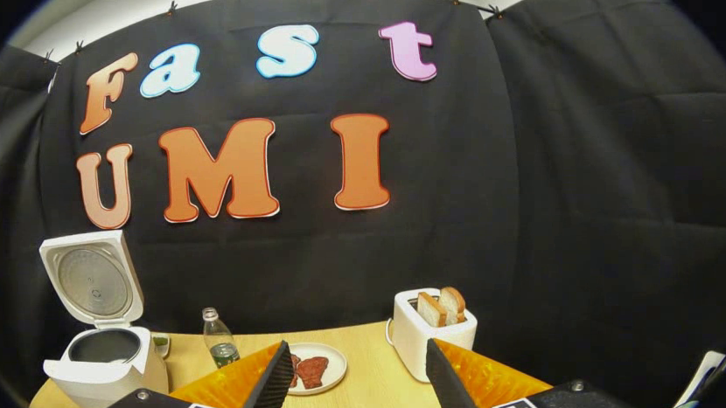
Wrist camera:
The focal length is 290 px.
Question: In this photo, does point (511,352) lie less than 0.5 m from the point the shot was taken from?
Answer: Nope

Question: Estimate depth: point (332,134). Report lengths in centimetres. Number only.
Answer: 77.1

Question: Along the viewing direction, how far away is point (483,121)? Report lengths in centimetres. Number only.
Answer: 85.8

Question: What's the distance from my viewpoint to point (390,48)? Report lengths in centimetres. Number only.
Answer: 78.5

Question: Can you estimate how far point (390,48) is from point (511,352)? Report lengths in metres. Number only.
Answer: 1.293

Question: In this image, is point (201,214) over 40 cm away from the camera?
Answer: Yep

